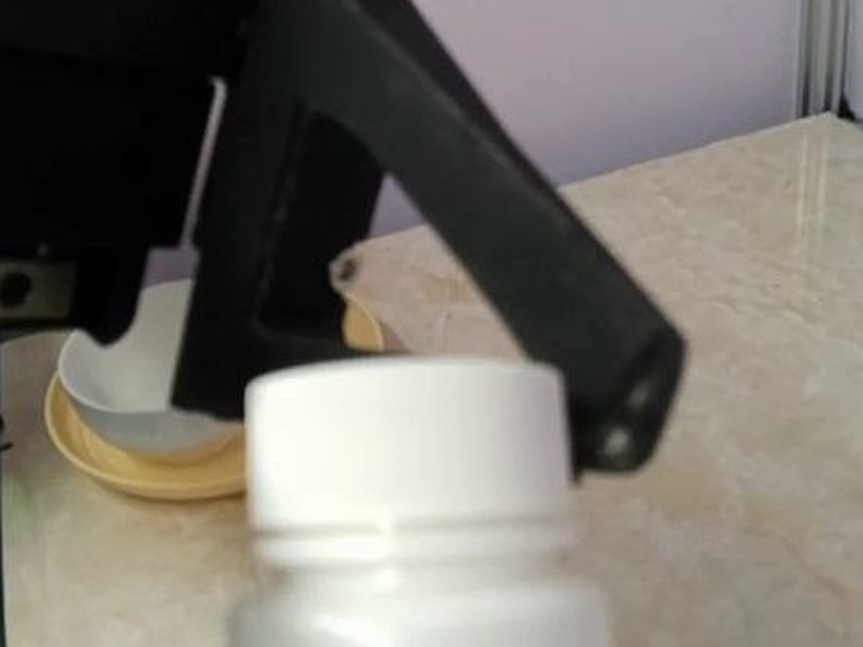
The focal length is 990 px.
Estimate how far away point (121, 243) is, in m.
0.138
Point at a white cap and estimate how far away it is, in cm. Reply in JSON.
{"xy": [385, 443], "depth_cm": 7.3}
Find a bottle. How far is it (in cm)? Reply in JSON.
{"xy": [411, 492], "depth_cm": 7.2}
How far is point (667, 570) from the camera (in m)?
0.431
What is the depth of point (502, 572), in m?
0.071
